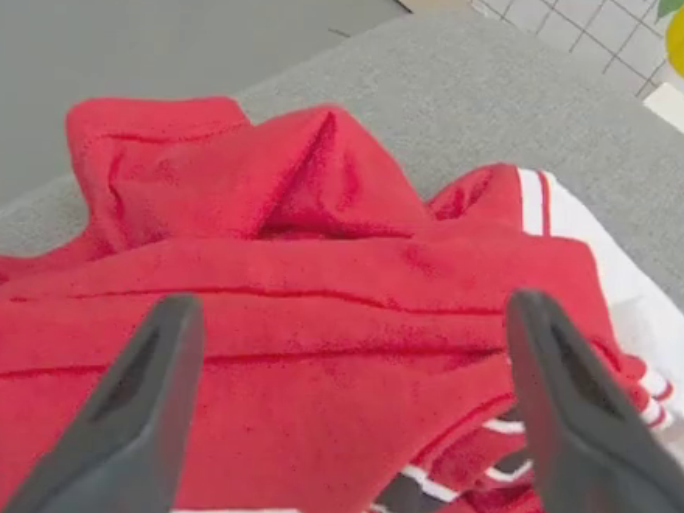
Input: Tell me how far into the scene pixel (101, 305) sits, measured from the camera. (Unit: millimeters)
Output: Roughly 181 millimeters.
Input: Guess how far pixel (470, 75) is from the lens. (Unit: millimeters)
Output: Roughly 409 millimeters.
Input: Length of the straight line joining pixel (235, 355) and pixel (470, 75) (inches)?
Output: Somewhere around 11.1 inches.
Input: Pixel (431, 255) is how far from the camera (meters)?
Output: That's 0.174 meters.
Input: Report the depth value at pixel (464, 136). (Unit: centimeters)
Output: I'd say 36.3 centimeters.
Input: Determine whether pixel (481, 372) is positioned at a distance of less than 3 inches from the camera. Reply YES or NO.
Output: NO
